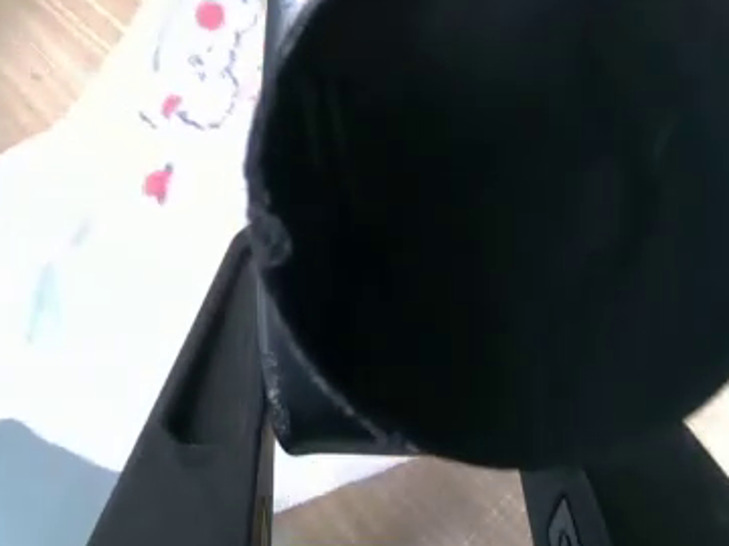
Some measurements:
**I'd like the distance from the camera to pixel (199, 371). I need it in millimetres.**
The camera is separated from pixel (199, 371) by 89 mm.

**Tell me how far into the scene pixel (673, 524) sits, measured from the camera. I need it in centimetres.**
Pixel (673, 524) lies at roughly 7.6 cm from the camera.

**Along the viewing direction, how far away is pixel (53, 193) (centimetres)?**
The distance between the lens and pixel (53, 193) is 24.5 cm.

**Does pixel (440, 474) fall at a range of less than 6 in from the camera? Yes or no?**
no

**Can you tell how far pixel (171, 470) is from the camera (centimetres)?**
Looking through the camera, pixel (171, 470) is about 7.8 cm away.

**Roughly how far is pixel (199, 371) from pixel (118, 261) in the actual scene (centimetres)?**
Pixel (199, 371) and pixel (118, 261) are 18.7 cm apart.

